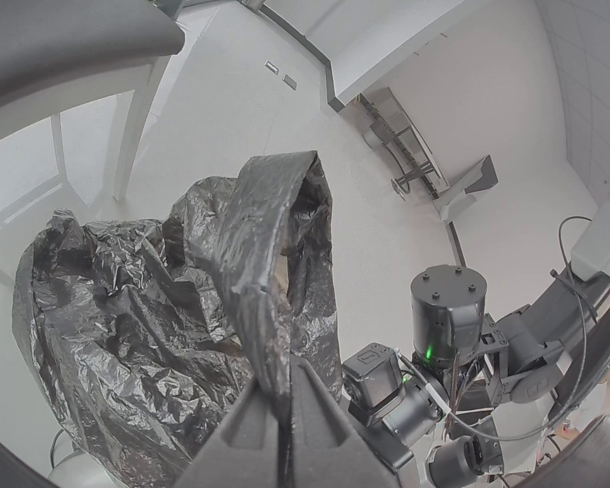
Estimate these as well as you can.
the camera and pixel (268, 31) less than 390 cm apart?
Yes

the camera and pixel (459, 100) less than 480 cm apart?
Yes

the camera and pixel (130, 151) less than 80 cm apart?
Yes

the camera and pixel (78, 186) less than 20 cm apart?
No

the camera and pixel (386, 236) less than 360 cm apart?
Yes

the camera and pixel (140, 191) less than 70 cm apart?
Yes

